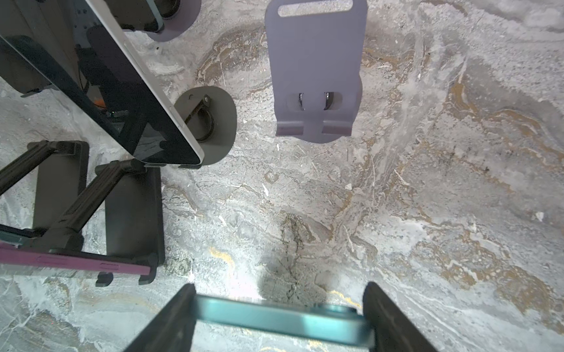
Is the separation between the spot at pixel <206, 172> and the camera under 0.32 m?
Yep.

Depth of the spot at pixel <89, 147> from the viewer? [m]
Roughly 0.278 m from the viewpoint.

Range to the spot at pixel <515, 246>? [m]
Approximately 0.177 m.

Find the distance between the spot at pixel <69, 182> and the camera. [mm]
Its depth is about 272 mm.

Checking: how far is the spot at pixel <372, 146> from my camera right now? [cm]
Close to 20.4 cm.

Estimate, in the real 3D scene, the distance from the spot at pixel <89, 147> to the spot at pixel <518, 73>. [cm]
~45.5 cm

